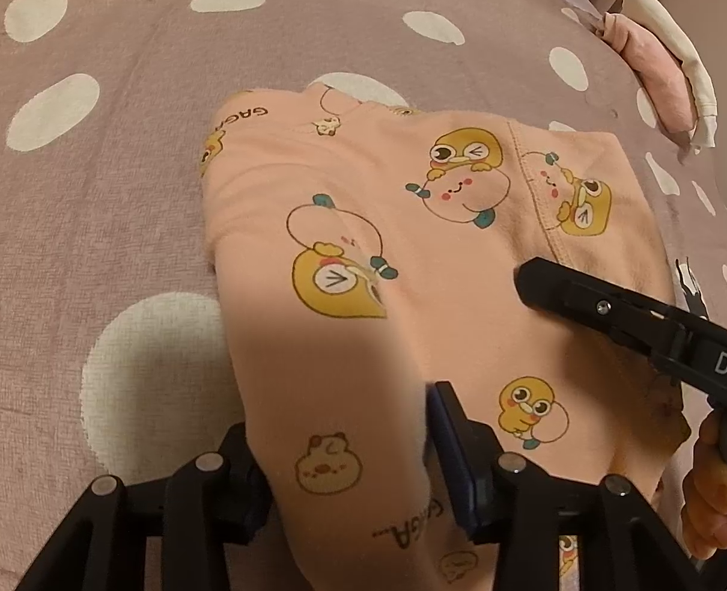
From the camera's viewpoint, is the point at column 458, row 109 closer in than the point at column 104, row 74?
1) No
2) Yes
1
How far is the point at column 104, row 74 away from the point at column 458, row 109?
1) 21 inches
2) 10 inches
2
What distance separates the point at column 243, row 157 from the camera?
1) 5 inches
2) 8 inches
1
Tell me if the point at column 80, row 266 is farther away than the point at column 179, row 121.
1) Yes
2) No
2
